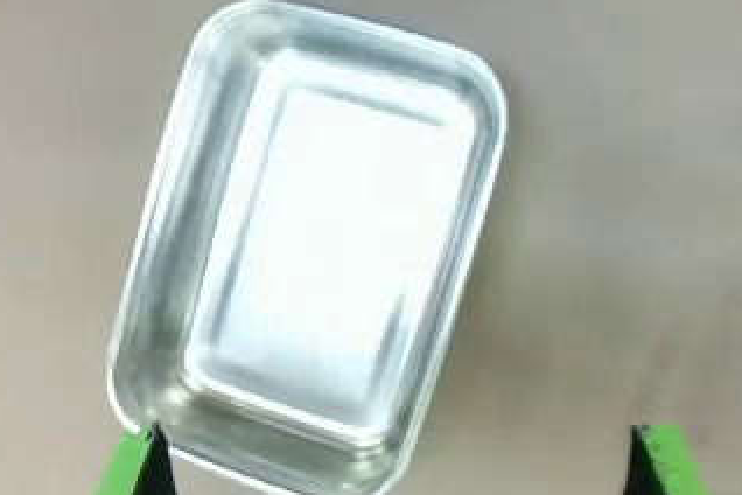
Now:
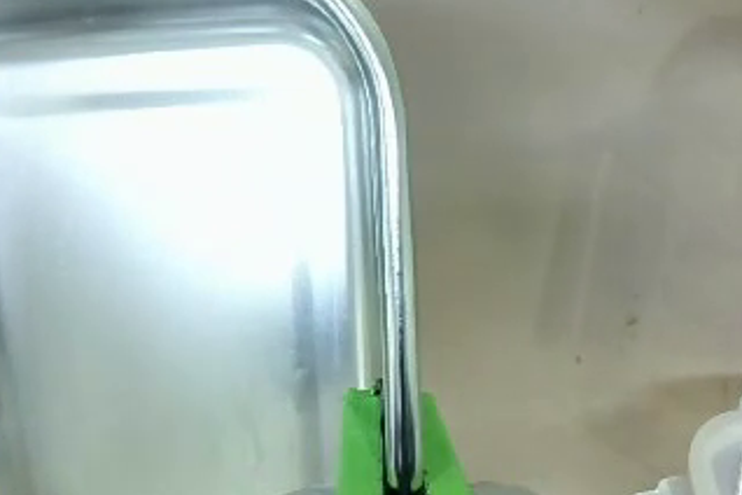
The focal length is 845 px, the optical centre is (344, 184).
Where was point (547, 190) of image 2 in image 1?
[660, 304]
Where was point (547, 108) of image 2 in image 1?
[678, 234]
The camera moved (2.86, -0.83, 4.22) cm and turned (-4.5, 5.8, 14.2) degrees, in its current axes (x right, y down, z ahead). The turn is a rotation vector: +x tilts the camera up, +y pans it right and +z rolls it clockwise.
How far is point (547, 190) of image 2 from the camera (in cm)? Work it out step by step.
In image 1: (660, 304)
Lens distortion: too large to triangulate
Depth by eye ≈ 31.8 cm
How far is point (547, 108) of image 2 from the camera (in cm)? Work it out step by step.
In image 1: (678, 234)
Lens distortion: too large to triangulate
Depth by eye ≈ 31.5 cm
